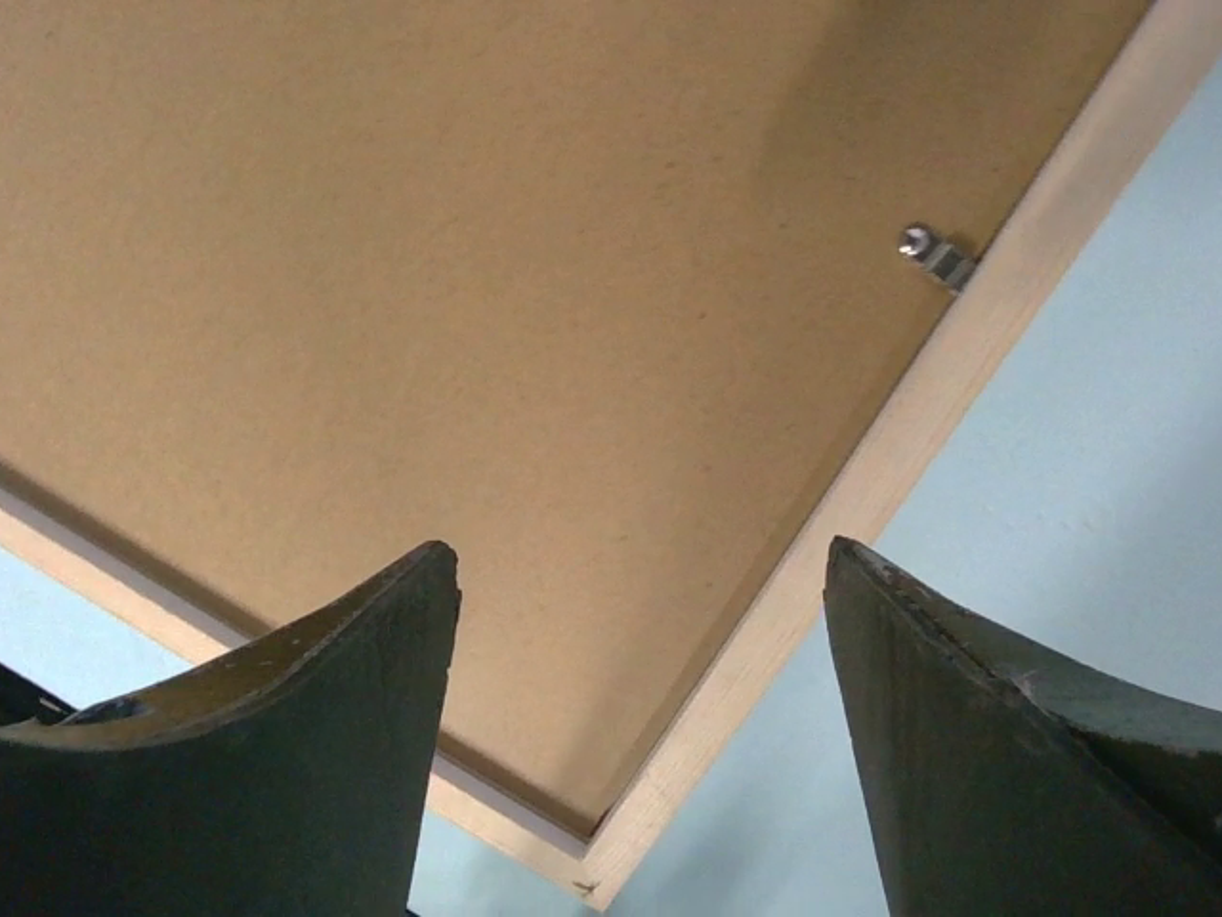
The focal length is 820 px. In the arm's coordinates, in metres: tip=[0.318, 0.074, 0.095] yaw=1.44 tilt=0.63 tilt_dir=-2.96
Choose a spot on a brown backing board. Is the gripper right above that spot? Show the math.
Brown backing board: pixel (335, 281)
Spot straight below the gripper: (708, 441)
Gap right in the image ≈ -0.108 m
Gap up in the image ≈ 0.042 m
Image right, in the arm's axes = (cos(yaw), sin(yaw)) = (cos(1.44), sin(1.44)) = (0.130, 0.991)
Image up, in the arm's axes = (-sin(yaw), cos(yaw)) = (-0.991, 0.130)
Move = gap right × image right + gap up × image up = -0.108 × (0.130, 0.991) + 0.042 × (-0.991, 0.130) = (-0.056, -0.102) m
Target = tip + move = (0.318, 0.074) + (-0.056, -0.102) = (0.262, -0.028) m
Length of the move = √((-0.056)² + (-0.102)²) = 0.116 m
Lined up (within 0.02 m)? 0.116 ≥ 0.02, so no
